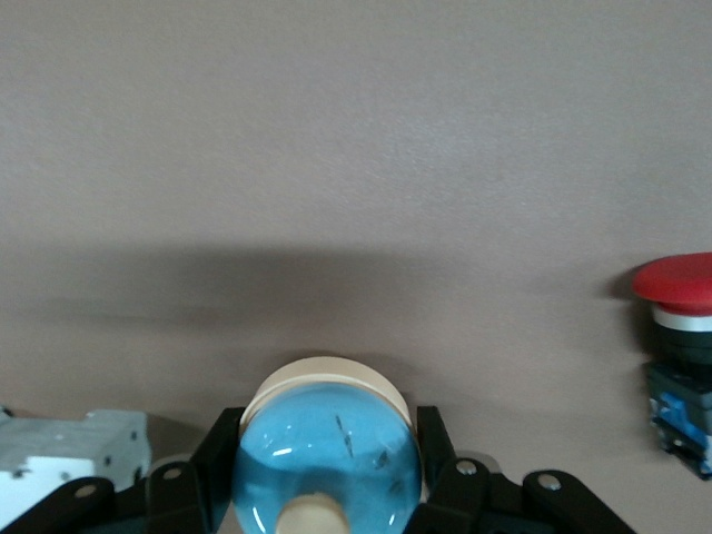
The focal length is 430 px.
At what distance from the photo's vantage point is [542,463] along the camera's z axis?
6.80 inches

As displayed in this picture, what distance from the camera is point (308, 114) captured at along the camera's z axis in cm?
15.6

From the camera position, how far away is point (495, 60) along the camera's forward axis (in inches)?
6.11

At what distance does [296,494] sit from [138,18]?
0.165 m

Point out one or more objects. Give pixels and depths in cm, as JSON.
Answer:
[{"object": "bell", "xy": [326, 463], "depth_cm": 11.5}]

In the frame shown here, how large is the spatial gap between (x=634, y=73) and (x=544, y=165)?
4.6 centimetres

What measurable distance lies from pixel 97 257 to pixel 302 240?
0.253 feet

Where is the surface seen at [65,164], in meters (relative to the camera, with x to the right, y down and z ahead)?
(-0.107, -0.038, 0.156)

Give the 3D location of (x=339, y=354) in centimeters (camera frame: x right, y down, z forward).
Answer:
(-0.7, 3.3, 16.7)

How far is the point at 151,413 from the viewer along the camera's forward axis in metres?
0.168

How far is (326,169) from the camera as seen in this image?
15.8cm

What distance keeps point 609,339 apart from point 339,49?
150 mm

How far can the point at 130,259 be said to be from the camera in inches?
6.32

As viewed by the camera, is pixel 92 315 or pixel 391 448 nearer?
pixel 391 448

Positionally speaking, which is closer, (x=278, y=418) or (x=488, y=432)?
(x=278, y=418)

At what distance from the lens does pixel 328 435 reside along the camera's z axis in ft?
0.386

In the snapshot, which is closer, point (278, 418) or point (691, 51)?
point (278, 418)

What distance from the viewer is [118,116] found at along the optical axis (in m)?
0.154
